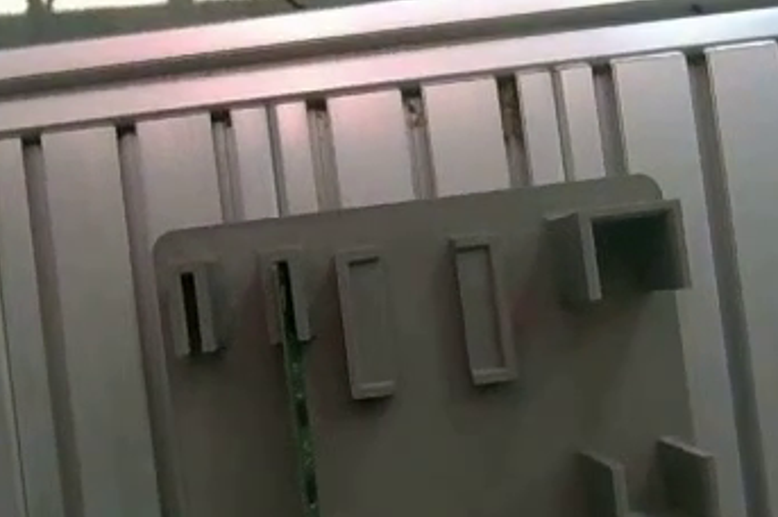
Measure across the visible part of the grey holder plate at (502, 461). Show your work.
Physical span ≈ 20.8 cm
Edge pixels: (177, 503), (689, 434)
Span in pixels = √((689 - 177)² + (503 - 434)²) = 517 px
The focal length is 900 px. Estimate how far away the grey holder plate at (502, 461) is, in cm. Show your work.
Depth = focal length × physical span / span in pixels = 900 × 20.8 / 517 = 36.2 cm
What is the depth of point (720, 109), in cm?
37.1
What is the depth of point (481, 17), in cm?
37.3
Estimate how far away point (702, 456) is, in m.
0.324
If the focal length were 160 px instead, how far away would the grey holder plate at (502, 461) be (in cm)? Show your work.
Depth = focal length × physical span / span in pixels = 160 × 20.8 / 517 = 6.4 cm
